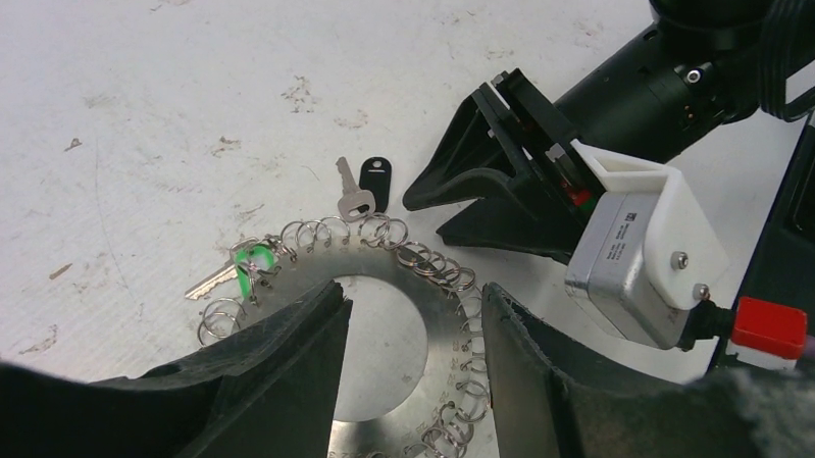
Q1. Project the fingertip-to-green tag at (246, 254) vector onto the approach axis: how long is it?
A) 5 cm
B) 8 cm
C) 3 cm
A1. B

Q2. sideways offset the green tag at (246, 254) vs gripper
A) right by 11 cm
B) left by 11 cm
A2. B

